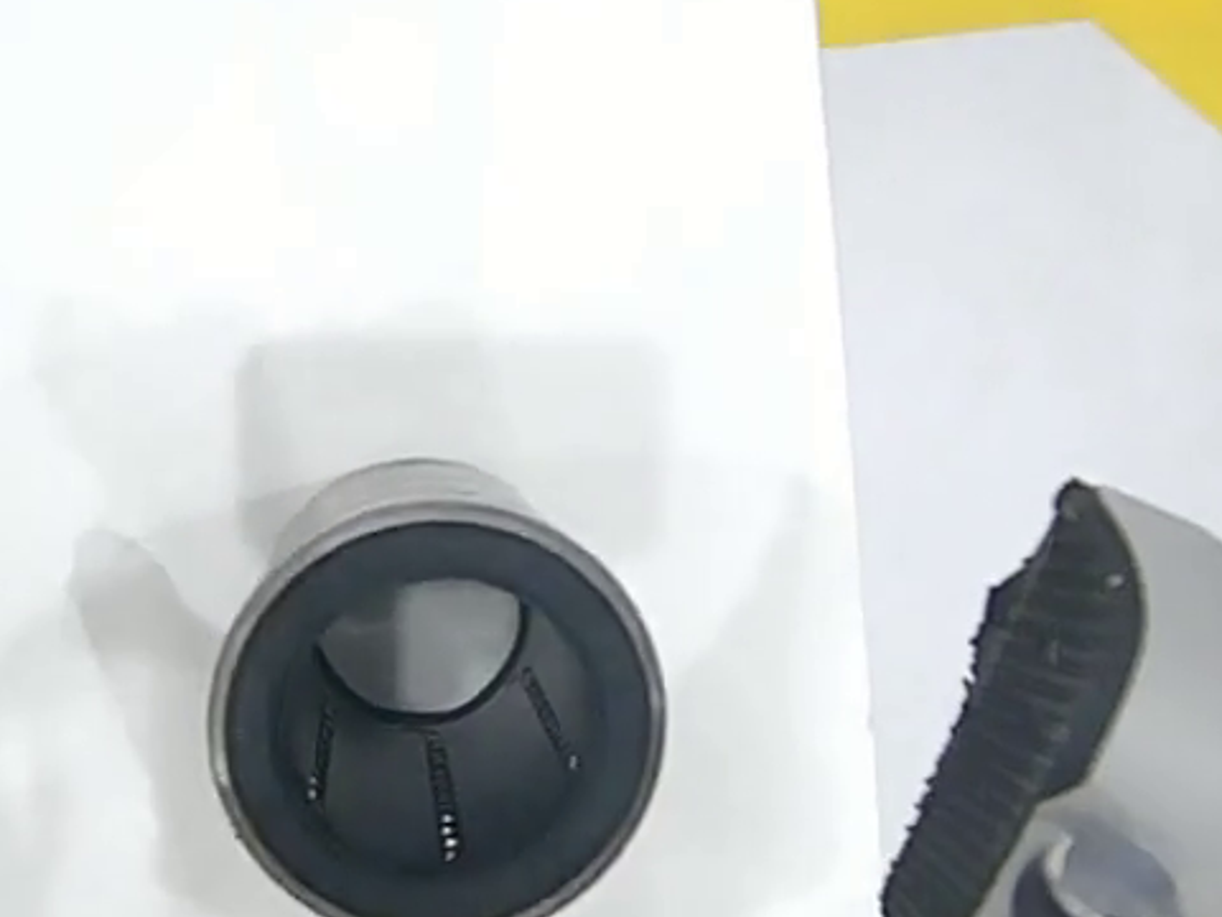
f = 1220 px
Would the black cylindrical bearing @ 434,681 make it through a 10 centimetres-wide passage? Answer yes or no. yes
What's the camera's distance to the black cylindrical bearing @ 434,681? Approximately 193 millimetres.
